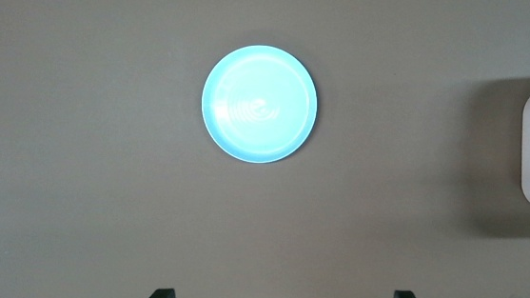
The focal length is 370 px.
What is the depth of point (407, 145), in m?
0.598
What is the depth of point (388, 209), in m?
0.609
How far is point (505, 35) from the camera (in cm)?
57.4
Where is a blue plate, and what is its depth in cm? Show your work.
Pixel: (259, 101)
Opposite edges: (259, 46), (259, 162)
Size in the image = 162 − 46 = 116 px
True size ≈ 18.4 cm
Depth = focal length × true size / size in the image = 370 × 18.4 / 116 = 58.7 cm
